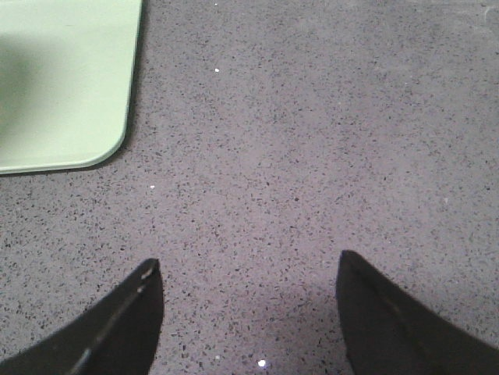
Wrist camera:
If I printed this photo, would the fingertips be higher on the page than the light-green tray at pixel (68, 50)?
No.

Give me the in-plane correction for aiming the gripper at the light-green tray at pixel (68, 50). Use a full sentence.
The in-plane displacement between the gripper axis and the light-green tray amounts to 19.5cm to the left and 5.4cm up.

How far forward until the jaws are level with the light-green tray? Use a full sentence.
Along where the gripper points, the separation between its tips and the light-green tray is 33.2cm.

